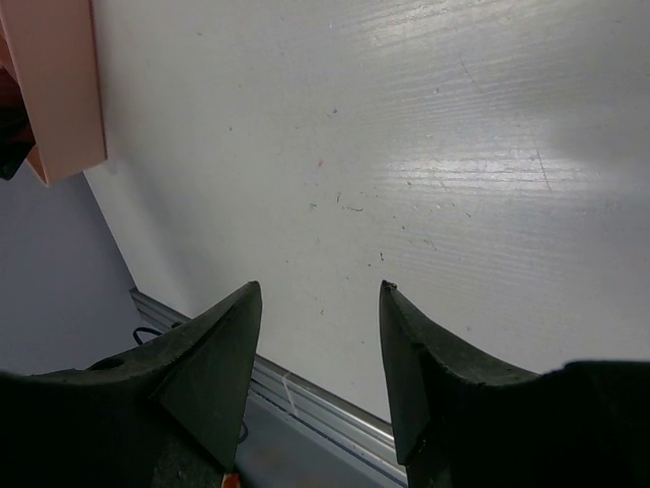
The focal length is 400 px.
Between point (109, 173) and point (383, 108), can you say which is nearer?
point (383, 108)

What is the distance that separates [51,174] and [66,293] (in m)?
0.32

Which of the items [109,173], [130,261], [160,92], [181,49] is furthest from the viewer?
[130,261]

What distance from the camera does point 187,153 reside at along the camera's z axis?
41.1cm

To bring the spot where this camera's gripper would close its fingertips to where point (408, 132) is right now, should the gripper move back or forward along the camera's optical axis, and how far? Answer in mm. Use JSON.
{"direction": "forward", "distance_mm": 77}

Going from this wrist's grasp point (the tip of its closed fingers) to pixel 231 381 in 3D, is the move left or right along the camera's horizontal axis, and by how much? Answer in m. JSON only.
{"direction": "left", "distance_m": 0.022}

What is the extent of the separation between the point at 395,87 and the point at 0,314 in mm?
779

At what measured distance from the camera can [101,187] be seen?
66.7 cm

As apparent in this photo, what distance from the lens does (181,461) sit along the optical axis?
0.07m

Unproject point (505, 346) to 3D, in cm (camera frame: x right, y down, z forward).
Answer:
(10.6, 6.4, 24.4)

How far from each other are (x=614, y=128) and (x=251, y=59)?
0.761 feet

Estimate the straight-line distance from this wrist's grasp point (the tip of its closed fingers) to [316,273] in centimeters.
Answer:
19.9

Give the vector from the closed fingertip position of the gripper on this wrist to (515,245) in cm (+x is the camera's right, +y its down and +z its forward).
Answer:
(10.2, -1.7, 6.2)

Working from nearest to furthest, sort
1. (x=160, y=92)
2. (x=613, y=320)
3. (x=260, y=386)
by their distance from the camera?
1. (x=613, y=320)
2. (x=160, y=92)
3. (x=260, y=386)

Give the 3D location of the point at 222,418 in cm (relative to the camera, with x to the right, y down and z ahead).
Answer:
(-2.7, 4.4, 9.9)

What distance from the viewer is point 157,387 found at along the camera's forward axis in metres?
0.06

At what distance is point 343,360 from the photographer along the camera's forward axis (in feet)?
1.24

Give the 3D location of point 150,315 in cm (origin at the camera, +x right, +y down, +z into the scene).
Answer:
(-35.9, 14.5, 78.3)

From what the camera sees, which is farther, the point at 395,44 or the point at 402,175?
the point at 402,175

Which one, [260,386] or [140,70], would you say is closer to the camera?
[140,70]

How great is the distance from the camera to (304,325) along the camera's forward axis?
1.314 feet

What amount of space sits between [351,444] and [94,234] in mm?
620

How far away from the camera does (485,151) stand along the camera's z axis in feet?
0.66

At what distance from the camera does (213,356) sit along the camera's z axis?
0.09 m

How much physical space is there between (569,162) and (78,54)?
1.616ft

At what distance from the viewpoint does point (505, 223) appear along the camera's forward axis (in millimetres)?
210

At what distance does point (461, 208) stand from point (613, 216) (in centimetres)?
7.2
